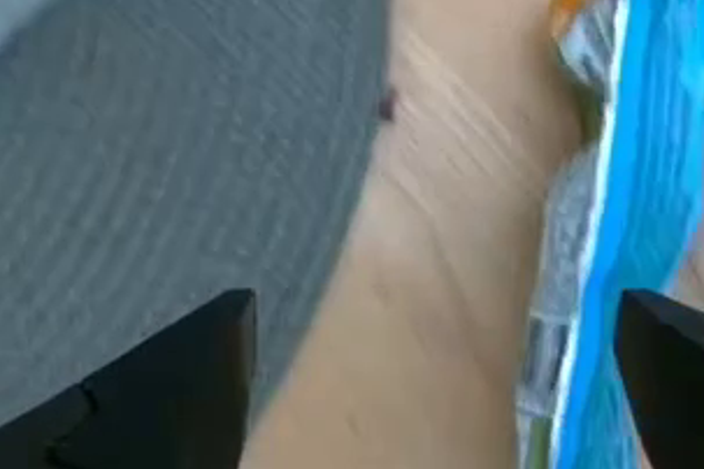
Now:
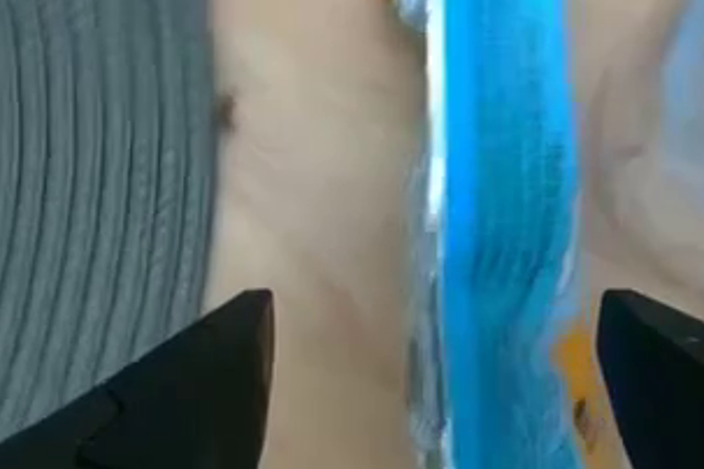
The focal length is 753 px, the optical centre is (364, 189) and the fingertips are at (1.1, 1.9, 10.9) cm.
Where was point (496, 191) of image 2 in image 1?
[638, 223]
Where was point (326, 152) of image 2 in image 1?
[468, 155]
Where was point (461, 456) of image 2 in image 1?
[567, 425]
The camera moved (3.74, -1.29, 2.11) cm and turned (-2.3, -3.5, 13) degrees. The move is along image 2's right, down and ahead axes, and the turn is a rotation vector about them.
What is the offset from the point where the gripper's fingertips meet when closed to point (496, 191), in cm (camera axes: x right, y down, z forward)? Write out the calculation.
Match in image 1: (638, 223)
Lens distortion: small
Without the rotation = (638, 223) rotated by (2.3, 3.5, -13) degrees = (688, 124)
Shift in x = 688 - 496 = 192 px
Pixels from centre = 688 - 364 = 324 px
Depth = (focal length * move right - pixels from centre * move ahead) / shift = (753 * 3.74 - 324 * 2.11) / 192 = (2816.22 - 683.64) / 192 = 2132.58 / 192 = 11.1 cm
Right of the camera = (x - centre x) * depth / focal length = (496 - 364) * 11.1 / 753 = 1.9 cm
Down from the camera = (y - centre y) * depth / focal length = (191 - 189) * 11.1 / 753 = 0.0 cm
From the fingertips = (right, down, depth) - fingertips = (1.9, 0.0, 11.1) - (1.1, 1.9, 10.9) = (0.8, -1.9, 0.2) cm
Between the fingers? maybe
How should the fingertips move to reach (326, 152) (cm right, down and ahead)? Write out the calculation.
Match in image 1: (468, 155)
Lens distortion: small
Without the rotation = (468, 155) rotated by (2.3, 3.5, -13) degrees = (501, 96)
Shift in x = 501 - 326 = 175 px
Pixels from centre = 501 - 364 = 137 px
Depth = (focal length * move right - pixels from centre * move ahead) / shift = (753 * 3.74 - 137 * 2.11) / 175 = (2816.22 - 289.07) / 175 = 2527.15 / 175 = 14.4 cm
Right of the camera = (x - centre x) * depth / focal length = (326 - 364) * 14.4 / 753 = -0.7 cm
Down from the camera = (y - centre y) * depth / focal length = (152 - 189) * 14.4 / 753 = -0.7 cm
From the fingertips = (right, down, depth) - fingertips = (-0.7, -0.7, 14.4) - (1.1, 1.9, 10.9) = (-1.8, -2.6, 3.5) cm
Between the fingers? no
